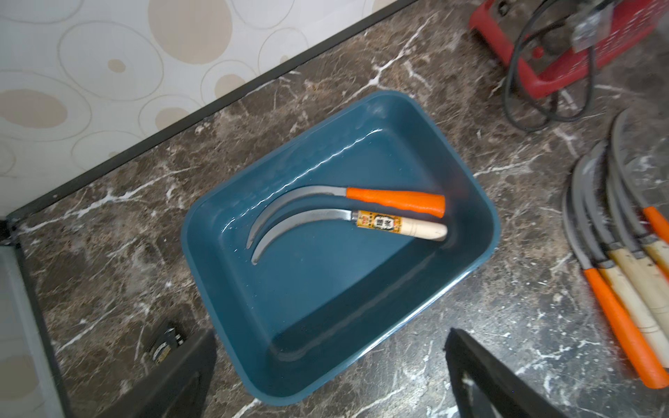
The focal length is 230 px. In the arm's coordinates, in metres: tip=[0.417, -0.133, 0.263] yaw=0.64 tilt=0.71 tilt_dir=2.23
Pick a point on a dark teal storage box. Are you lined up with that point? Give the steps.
Dark teal storage box: at (325, 307)
Going straight down, the gripper lands at: (334, 291)
Offset right in the image ≈ -0.011 m
Offset up in the image ≈ -0.020 m
Image right, in the arm's axes = (cos(yaw), sin(yaw)) = (cos(0.64), sin(0.64)) = (0.802, 0.597)
Image up, in the arm's axes = (-sin(yaw), cos(yaw)) = (-0.597, 0.802)
Move = offset right × image right + offset up × image up = -0.011 × (0.802, 0.597) + (-0.020) × (-0.597, 0.802) = (0.003, -0.023) m
New position = tip + move = (0.417, -0.133) + (0.003, -0.023) = (0.420, -0.156) m
Length of the move = √(0.003² + (-0.023)²) = 0.023 m
Lined up (within 0.02 m)? 0.023 ≥ 0.02, so no
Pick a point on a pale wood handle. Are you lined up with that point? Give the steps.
Pale wood handle: at (405, 227)
Going straight down, the gripper lands at: (334, 291)
Offset right in the image ≈ 0.100 m
Offset up in the image ≈ 0.081 m
Image right, in the arm's axes = (cos(yaw), sin(yaw)) = (cos(0.64), sin(0.64)) = (0.802, 0.597)
Image up, in the arm's axes = (-sin(yaw), cos(yaw)) = (-0.597, 0.802)
Move = offset right × image right + offset up × image up = 0.100 × (0.802, 0.597) + 0.081 × (-0.597, 0.802) = (0.032, 0.125) m
New position = tip + move = (0.417, -0.133) + (0.032, 0.125) = (0.449, -0.008) m
Length of the move = √(0.032² + 0.125²) = 0.129 m
Lined up (within 0.02 m)? 0.129 ≥ 0.02, so no
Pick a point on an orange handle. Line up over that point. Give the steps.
Orange handle: at (394, 200)
Going straight down, the gripper lands at: (334, 291)
Offset right in the image ≈ 0.090 m
Offset up in the image ≈ 0.120 m
Image right, in the arm's axes = (cos(yaw), sin(yaw)) = (cos(0.64), sin(0.64)) = (0.802, 0.597)
Image up, in the arm's axes = (-sin(yaw), cos(yaw)) = (-0.597, 0.802)
Move = offset right × image right + offset up × image up = 0.090 × (0.802, 0.597) + 0.120 × (-0.597, 0.802) = (0.001, 0.150) m
New position = tip + move = (0.417, -0.133) + (0.001, 0.150) = (0.418, 0.017) m
Length of the move = √(0.001² + 0.150²) = 0.150 m
Lined up before the move (within 0.02 m)? 0.150 ≥ 0.02, so no
